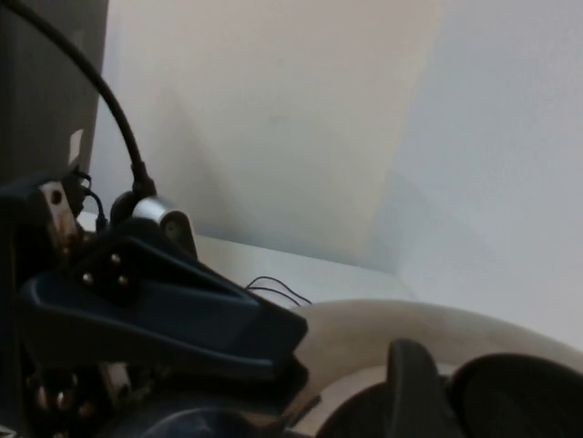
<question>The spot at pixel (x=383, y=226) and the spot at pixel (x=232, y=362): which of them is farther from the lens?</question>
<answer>The farther one is the spot at pixel (x=383, y=226).</answer>
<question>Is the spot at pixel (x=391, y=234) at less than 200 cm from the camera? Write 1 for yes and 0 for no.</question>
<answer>1</answer>
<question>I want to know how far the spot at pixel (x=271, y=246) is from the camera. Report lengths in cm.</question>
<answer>I'd estimate 124.5 cm.</answer>
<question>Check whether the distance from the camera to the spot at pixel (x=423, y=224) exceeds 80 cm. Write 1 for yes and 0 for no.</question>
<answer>1</answer>
